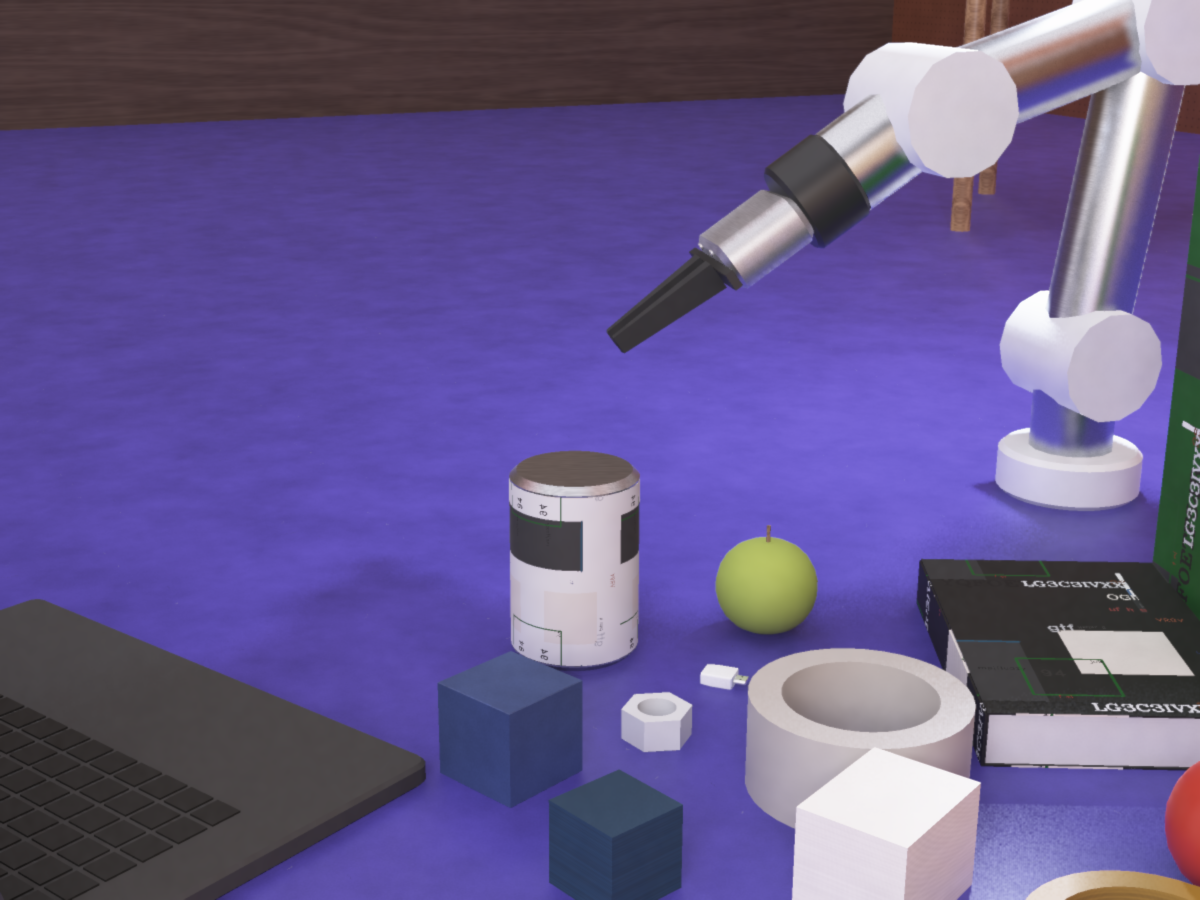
> How much farther away does the plug @ (722, 677) sit than the block @ (887, 833), in meters? Tell me briefly.
0.236 metres.
> How far away does the nut @ (656, 722) sit from the point where this was shot, in meters? Answer in a sentence.
The camera is 0.812 metres from the nut @ (656, 722).
> which is deeper pixel (555, 776) or pixel (968, 8)
Answer in a sentence.
I think pixel (968, 8).
> Are the camera and pixel (325, 370) less than 2.8 metres apart? Yes or no?
yes
> What depth does the camera see pixel (1149, 310) at, in meters? Answer in a sentence.
I'd estimate 1.812 metres.
